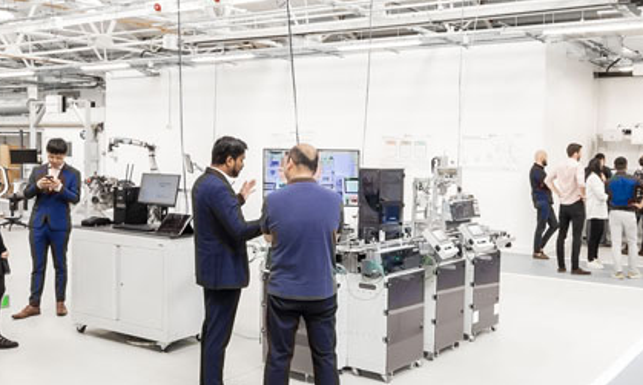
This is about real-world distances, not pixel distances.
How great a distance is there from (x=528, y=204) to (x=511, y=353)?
4.98 m

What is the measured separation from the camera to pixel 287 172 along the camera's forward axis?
3.21 m

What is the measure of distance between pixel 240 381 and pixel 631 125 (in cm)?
859

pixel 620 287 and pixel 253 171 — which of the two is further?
pixel 253 171

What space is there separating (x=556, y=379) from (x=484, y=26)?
7.11m

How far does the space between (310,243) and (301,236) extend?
5cm

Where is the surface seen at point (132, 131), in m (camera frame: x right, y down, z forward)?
(-3.81, -1.24, 13.36)

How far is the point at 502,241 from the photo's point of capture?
5.25 meters

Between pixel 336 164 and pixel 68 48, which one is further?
pixel 68 48

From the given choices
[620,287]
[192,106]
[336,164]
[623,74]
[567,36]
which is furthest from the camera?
[192,106]

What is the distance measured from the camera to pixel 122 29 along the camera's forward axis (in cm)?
1051

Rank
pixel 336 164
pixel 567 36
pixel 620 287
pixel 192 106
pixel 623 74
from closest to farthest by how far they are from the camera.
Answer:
pixel 336 164, pixel 620 287, pixel 567 36, pixel 623 74, pixel 192 106

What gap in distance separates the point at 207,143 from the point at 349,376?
886 cm

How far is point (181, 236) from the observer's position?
447cm

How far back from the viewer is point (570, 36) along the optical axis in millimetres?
8448

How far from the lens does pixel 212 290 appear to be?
3.38m

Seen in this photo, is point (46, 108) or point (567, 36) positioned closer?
point (567, 36)

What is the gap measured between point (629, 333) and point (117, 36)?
8.25 meters

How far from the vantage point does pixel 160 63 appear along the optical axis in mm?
12218

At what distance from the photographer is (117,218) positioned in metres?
4.90

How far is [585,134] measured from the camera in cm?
1052

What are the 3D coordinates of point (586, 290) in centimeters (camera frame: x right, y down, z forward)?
(259, 95, 694)

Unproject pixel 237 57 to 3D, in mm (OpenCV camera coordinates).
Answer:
(-1331, -2120, 10452)
